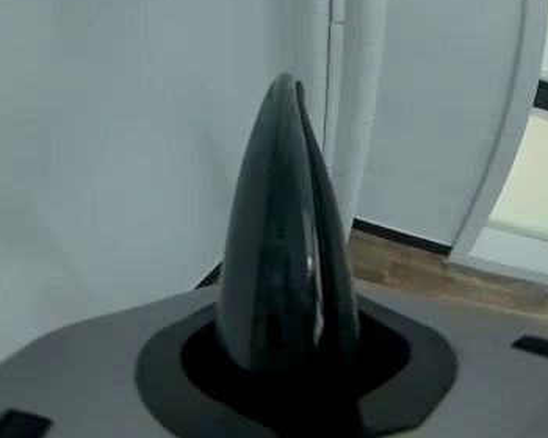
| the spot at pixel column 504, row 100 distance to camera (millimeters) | 645 |
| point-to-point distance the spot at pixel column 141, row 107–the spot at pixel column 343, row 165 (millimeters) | 799 |
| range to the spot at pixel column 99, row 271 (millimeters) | 681 |
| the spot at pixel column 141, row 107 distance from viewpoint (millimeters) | 599 |
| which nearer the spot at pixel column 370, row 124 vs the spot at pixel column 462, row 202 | spot at pixel column 370, row 124 |
